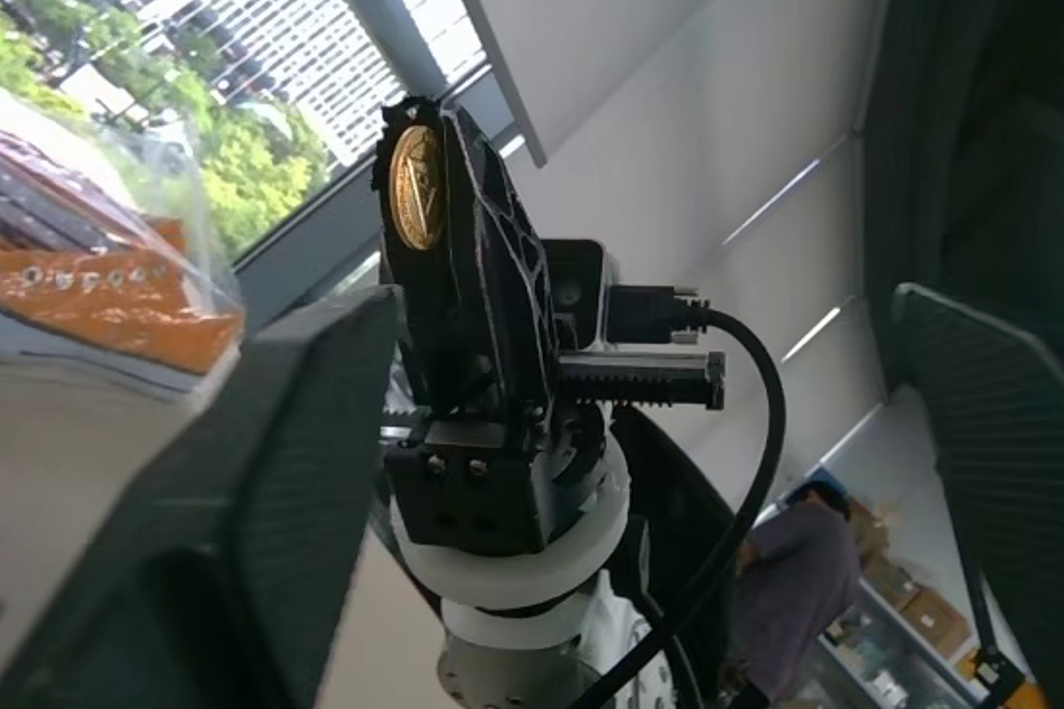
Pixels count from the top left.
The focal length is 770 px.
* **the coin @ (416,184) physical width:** 1 centimetre.
